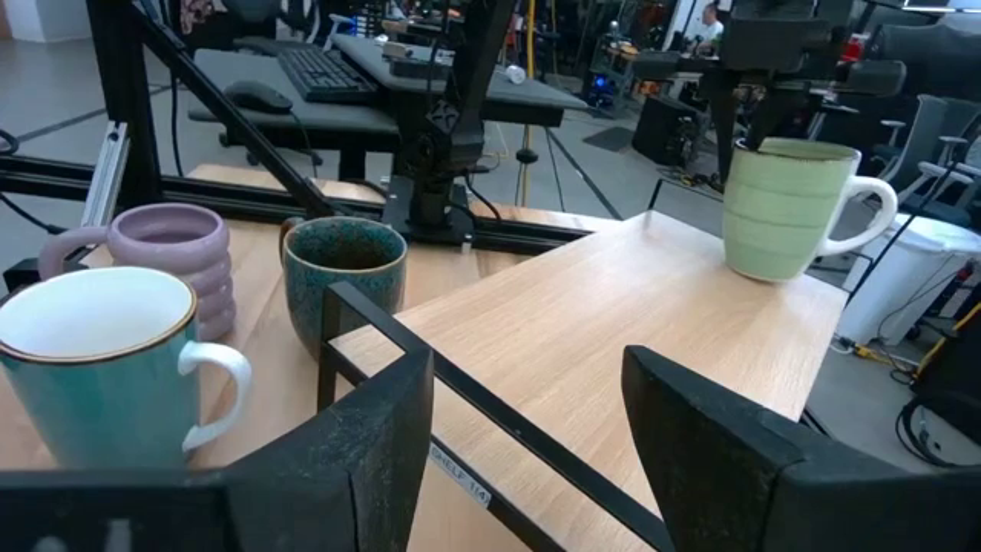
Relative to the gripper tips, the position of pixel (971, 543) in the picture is lower.
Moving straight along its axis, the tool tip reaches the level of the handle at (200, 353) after 16 centimeters.
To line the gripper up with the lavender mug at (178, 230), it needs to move 28 centimeters left.
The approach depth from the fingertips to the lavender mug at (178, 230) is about 32 centimeters.
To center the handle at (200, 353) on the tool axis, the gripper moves 18 centimeters left and 9 centimeters down.
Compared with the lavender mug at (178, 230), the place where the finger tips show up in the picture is lower.
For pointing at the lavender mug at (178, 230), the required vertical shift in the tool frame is down.
